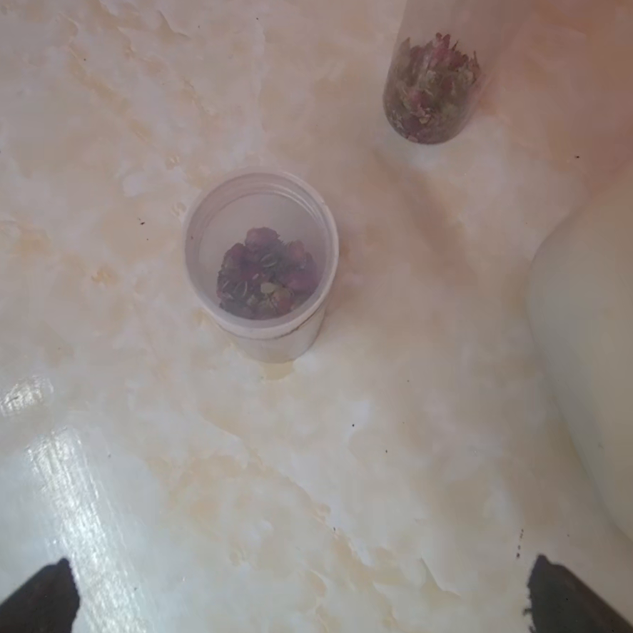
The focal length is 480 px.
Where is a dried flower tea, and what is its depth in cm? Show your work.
Position in the image: (435, 76)
Edge pixels: (388, 77), (472, 99)
Apparent size = √((472 − 388)² + (99 − 77)²) = 87 px
Physical size ≈ 4.8 cm
Depth = focal length × physical size / apparent size = 480 × 4.8 / 87 = 26.5 cm
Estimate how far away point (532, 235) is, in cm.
28.9
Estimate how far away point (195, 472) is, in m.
0.27
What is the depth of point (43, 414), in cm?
26.9
